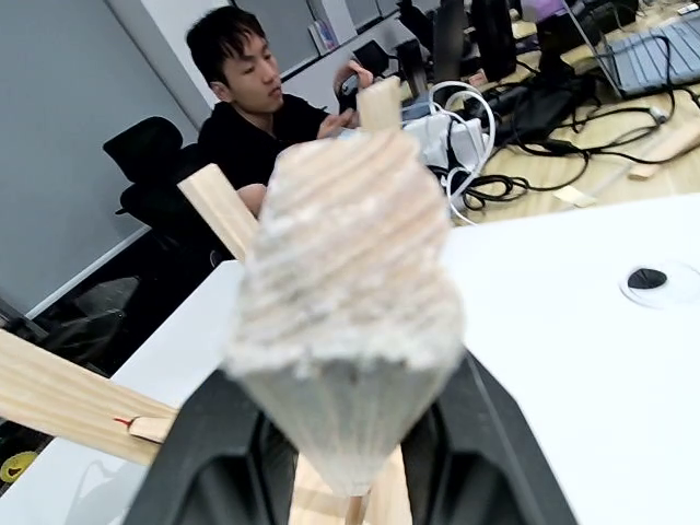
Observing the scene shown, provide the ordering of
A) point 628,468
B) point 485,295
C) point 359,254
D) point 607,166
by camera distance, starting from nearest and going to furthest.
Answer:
point 359,254, point 628,468, point 485,295, point 607,166

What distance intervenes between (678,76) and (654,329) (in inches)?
19.37

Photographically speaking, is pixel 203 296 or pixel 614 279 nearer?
pixel 614 279

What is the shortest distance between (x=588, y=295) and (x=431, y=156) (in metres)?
0.350

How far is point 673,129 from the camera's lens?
1.347 ft

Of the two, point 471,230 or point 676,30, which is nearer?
point 471,230

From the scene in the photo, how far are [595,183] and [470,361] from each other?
0.455m

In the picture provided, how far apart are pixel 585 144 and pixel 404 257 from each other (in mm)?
566

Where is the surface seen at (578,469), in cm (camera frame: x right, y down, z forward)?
(14.1, 11.6, 20.4)

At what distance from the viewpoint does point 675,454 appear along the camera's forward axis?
0.188m

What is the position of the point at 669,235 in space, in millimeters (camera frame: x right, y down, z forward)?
(289, -41, 297)

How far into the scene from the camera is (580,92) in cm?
57.9

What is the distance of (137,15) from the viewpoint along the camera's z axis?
4.221 ft

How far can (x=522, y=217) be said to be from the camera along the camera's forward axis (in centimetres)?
42.0

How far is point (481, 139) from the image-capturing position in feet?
1.697

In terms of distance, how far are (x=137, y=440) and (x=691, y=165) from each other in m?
0.552

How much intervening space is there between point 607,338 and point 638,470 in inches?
3.88

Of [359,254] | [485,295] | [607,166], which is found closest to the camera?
[359,254]

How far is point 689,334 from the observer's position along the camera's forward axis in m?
0.232

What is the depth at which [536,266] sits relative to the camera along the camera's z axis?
0.342m

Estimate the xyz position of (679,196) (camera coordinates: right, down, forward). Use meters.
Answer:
(0.333, -0.086, 0.330)

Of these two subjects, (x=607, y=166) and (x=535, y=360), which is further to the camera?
(x=607, y=166)

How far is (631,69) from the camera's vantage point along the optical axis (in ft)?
1.807
